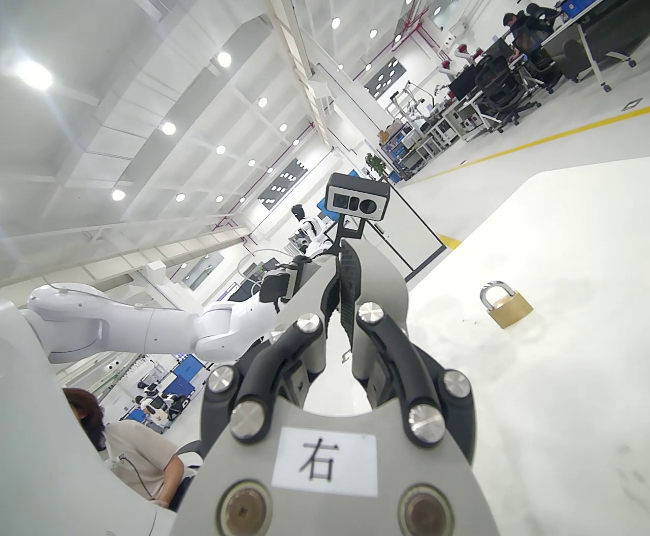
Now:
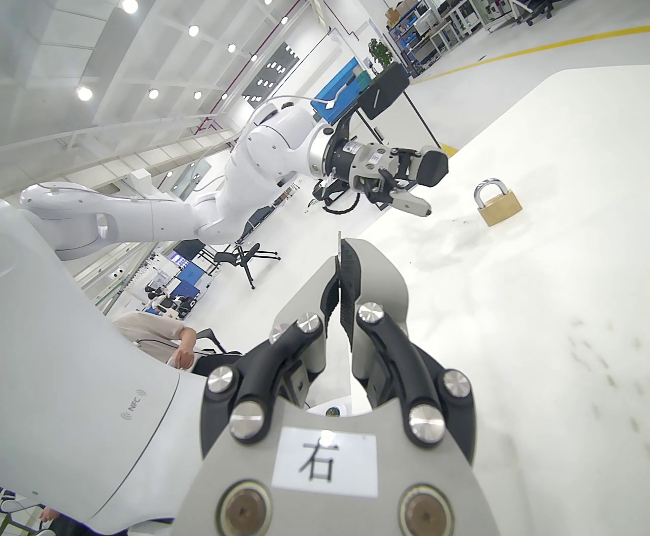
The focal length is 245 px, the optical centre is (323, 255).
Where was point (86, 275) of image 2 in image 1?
[81, 366]
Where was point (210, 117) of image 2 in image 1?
[228, 216]
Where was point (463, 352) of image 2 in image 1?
[499, 492]
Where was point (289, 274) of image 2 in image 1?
hidden
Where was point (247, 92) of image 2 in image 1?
[262, 196]
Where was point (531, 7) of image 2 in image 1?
[500, 119]
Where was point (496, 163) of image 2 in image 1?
[496, 265]
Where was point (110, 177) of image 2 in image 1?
[127, 268]
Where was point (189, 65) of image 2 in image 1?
[214, 175]
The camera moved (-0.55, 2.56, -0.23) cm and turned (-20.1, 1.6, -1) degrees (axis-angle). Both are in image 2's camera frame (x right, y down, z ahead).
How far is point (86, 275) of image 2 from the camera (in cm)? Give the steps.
Same point in image 1: (81, 366)
Lens distortion: too large to triangulate
Depth ~ 409.8 cm
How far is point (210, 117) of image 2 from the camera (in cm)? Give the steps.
Same point in image 1: (228, 216)
Lens distortion: small
Without the rotation = (228, 216) rotated by (20.1, -1.6, 1) degrees = (208, 115)
Disparity in x = 208 - 210 = -2 px, too small to triangulate
Depth ~ 552.5 cm
